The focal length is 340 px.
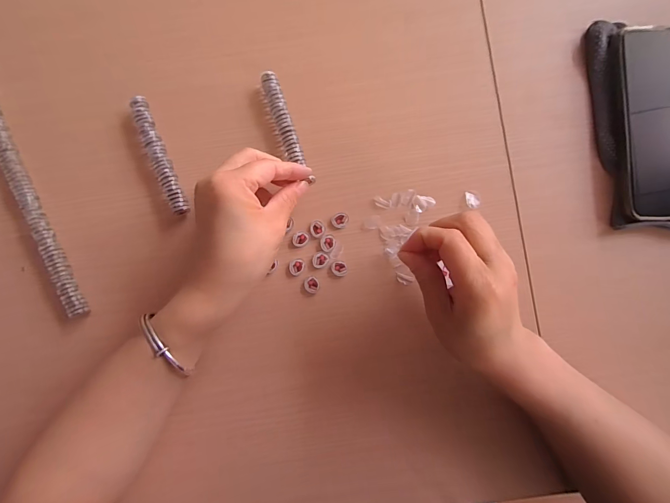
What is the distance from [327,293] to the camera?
302 millimetres

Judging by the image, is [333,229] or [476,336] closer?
[476,336]

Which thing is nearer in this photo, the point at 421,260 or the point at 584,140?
the point at 421,260

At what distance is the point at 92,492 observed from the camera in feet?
0.776

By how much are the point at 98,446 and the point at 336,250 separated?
22.2 cm

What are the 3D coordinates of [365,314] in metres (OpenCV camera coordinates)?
(0.027, 0.055, 0.303)

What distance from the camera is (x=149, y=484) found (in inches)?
11.08

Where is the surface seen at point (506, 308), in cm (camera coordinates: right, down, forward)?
(10.8, 3.6, 21.6)

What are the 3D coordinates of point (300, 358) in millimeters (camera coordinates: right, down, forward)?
(-30, 94, 301)

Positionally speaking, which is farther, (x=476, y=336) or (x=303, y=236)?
(x=303, y=236)

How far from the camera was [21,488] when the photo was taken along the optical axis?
0.222 metres

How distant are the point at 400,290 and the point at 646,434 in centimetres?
19.6

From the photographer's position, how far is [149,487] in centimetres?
28.1

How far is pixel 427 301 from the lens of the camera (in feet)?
0.797

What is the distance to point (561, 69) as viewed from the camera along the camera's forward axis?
0.313 metres

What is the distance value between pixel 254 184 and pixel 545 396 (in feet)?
0.805

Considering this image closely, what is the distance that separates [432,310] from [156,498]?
274 millimetres

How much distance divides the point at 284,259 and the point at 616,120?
0.308 meters

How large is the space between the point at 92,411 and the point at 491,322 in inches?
10.65

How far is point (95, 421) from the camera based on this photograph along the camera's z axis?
234 mm

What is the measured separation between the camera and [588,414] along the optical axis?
0.780 ft
